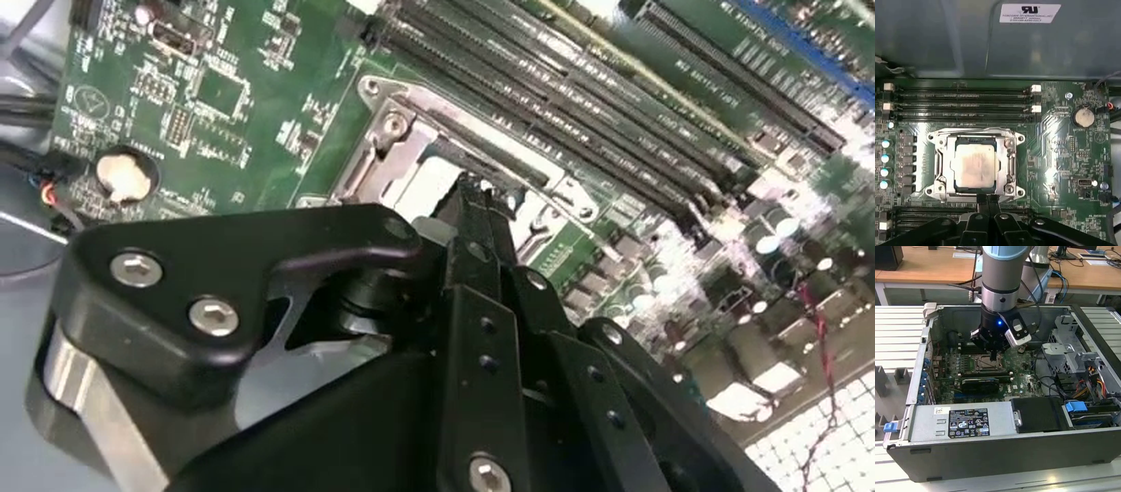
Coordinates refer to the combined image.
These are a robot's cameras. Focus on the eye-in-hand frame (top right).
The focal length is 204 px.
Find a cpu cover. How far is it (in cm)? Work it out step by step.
Pixel: (1010, 163)
Edges: (973, 128), (974, 196)
Apparent size = sqrt((974 - 973)^2 + (196 - 128)^2) = 68 px
Physical size ≈ 6.8 cm
Distance from the camera = focal length * physical size / apparent size = 204 * 6.8 / 68 = 20.4 cm
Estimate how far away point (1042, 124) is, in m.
0.214
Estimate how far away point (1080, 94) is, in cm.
21.7
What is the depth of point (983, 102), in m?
0.214
